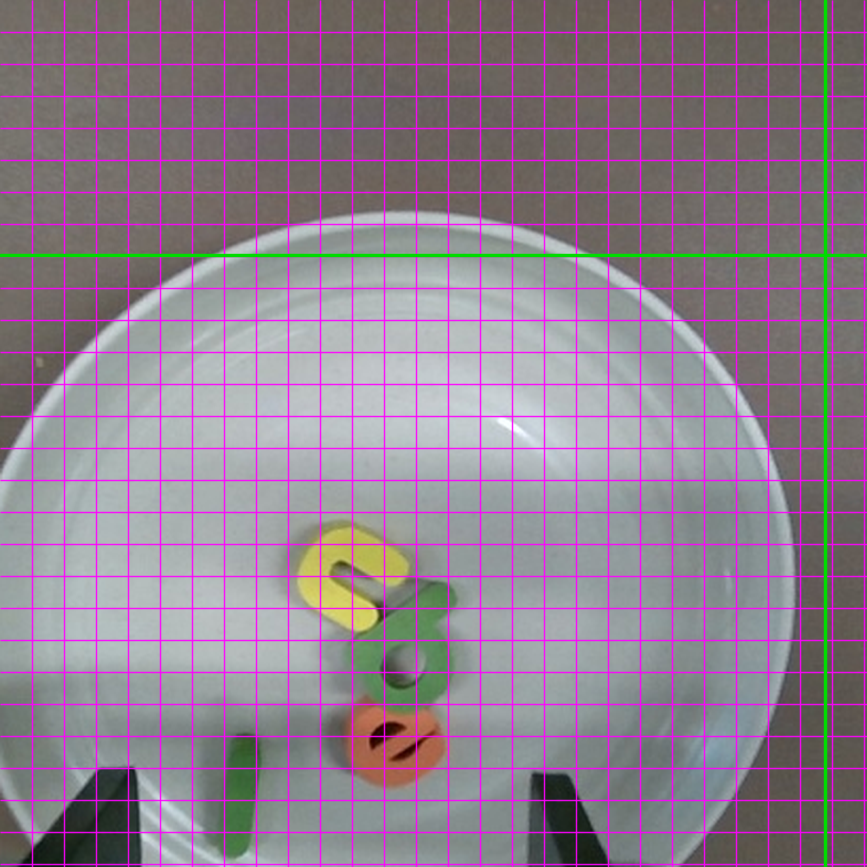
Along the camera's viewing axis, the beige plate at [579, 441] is 21.1cm out.
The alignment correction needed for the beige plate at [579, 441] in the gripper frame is 5.9cm to the right and 7.1cm up.
